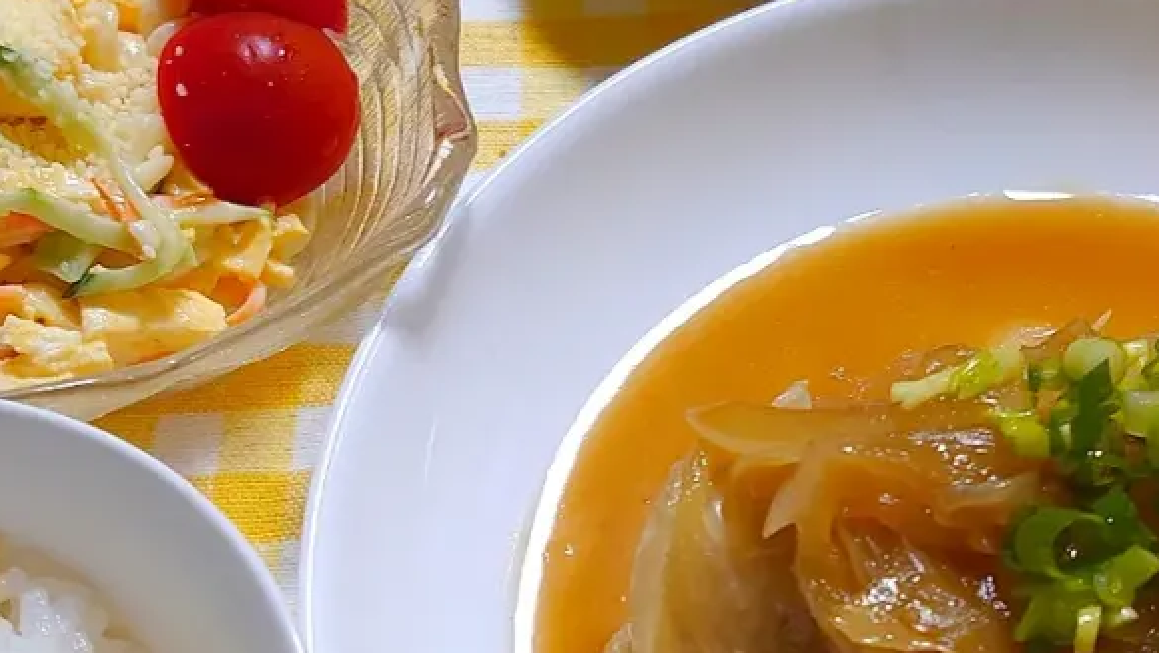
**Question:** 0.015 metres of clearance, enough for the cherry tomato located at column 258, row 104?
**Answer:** Nope.

